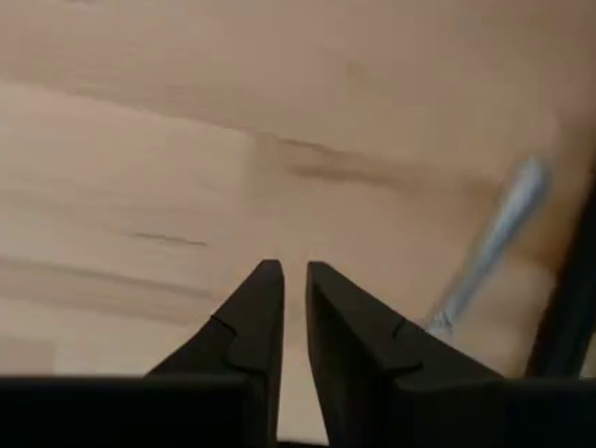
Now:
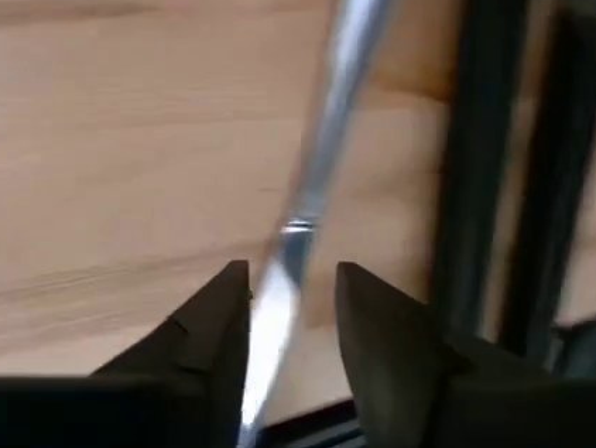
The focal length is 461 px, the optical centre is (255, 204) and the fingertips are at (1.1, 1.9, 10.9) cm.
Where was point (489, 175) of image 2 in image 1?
[586, 312]
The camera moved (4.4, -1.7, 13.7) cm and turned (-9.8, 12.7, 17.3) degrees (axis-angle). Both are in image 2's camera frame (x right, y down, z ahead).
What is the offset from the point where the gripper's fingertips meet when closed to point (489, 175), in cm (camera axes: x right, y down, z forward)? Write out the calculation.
Match in image 1: (586, 312)
Lens distortion: too large to triangulate
Depth ≈ 19.5 cm
Right of the camera = (x - centre x) * depth / focal length = (489 - 255) * 19.5 / 461 = 9.9 cm
Down from the camera = (y - centre y) * depth / focal length = (175 - 204) * 19.5 / 461 = -1.2 cm
Offset = (right, down, depth) - fingertips = (9.9, -1.2, 19.5) - (1.1, 1.9, 10.9) = (8.8, -3.1, 8.6) cm
If I closed now, would that point be between the fingertips? no
